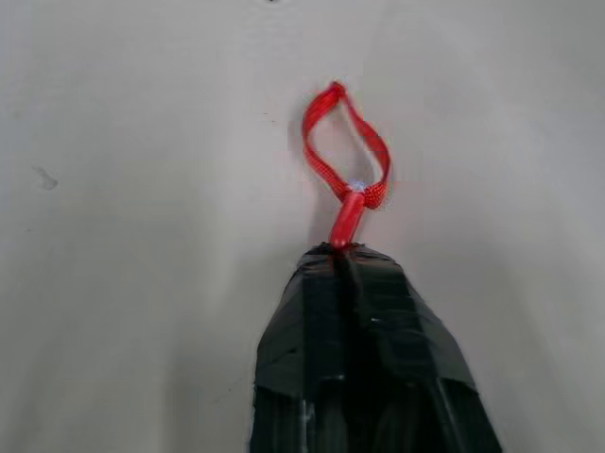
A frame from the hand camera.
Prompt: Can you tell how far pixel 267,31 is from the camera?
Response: 160 mm

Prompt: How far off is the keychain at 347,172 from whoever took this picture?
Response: 117 mm

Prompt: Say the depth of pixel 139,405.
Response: 85 mm

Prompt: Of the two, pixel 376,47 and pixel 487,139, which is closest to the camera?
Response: pixel 487,139

